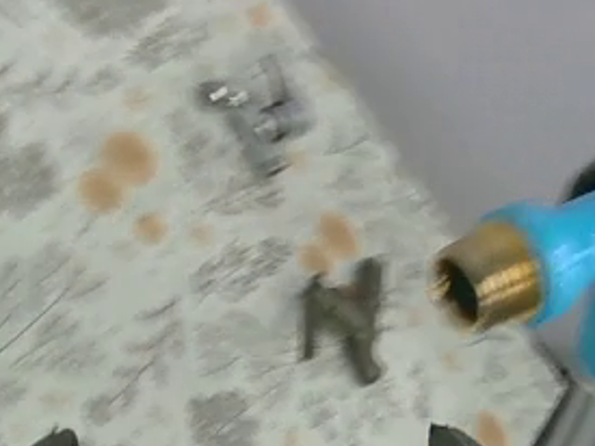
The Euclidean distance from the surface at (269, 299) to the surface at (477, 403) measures 21.0 cm.
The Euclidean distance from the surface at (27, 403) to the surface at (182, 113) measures 26.7 cm.
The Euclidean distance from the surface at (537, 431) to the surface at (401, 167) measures 26.1 cm.
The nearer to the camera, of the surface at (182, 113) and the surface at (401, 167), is the surface at (182, 113).
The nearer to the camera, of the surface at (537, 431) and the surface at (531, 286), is the surface at (531, 286).
